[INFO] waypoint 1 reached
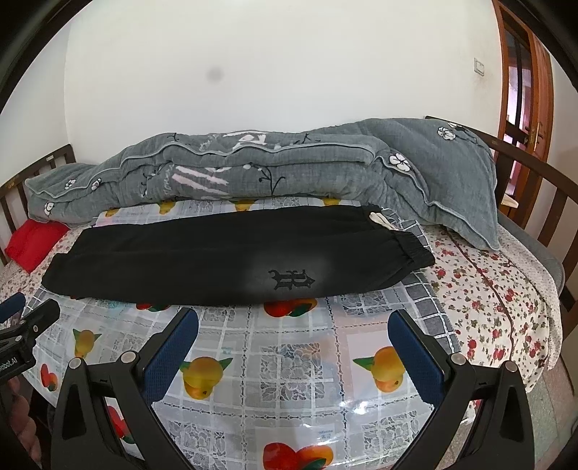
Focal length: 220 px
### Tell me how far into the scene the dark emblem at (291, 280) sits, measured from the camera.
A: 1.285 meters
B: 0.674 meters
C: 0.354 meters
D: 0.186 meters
C: 0.354 meters

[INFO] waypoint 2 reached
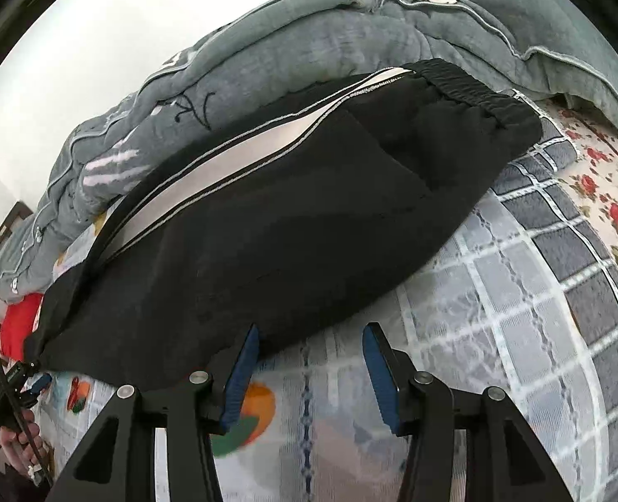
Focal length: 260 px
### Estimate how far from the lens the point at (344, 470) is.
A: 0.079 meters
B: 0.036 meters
A: 0.079 meters

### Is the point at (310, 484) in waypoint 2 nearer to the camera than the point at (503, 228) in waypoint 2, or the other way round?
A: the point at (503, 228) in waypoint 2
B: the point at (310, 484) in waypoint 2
B: the point at (310, 484) in waypoint 2

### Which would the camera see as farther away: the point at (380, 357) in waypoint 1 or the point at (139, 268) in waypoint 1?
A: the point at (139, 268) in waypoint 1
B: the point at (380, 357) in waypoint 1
A: the point at (139, 268) in waypoint 1

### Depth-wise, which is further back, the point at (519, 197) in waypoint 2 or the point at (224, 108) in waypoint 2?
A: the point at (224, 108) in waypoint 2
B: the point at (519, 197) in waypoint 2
A: the point at (224, 108) in waypoint 2

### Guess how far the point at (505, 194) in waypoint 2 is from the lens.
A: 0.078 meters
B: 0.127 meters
B: 0.127 meters

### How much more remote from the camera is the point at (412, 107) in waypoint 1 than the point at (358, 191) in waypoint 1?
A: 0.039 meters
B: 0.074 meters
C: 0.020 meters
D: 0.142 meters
D: 0.142 meters

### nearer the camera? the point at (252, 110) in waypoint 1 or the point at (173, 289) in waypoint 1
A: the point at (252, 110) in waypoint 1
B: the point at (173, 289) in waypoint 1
B: the point at (173, 289) in waypoint 1

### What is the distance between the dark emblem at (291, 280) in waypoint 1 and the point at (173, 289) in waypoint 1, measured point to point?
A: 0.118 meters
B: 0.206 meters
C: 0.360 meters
B: 0.206 meters

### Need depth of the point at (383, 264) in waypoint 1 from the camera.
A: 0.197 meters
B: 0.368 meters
B: 0.368 meters

